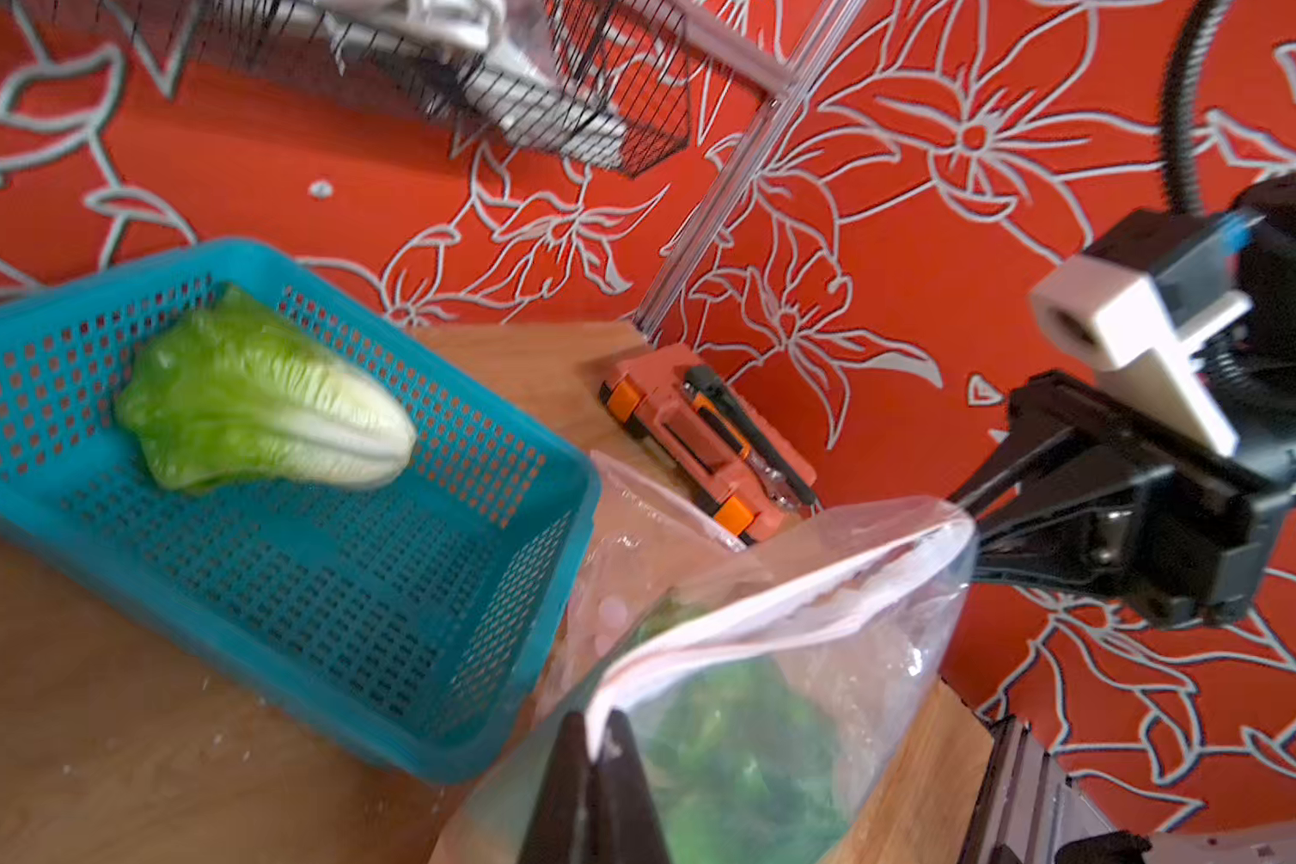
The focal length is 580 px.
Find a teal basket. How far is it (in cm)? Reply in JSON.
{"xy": [380, 605], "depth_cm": 42.2}
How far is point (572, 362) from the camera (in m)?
0.783
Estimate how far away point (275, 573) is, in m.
0.398
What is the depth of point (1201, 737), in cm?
61.4
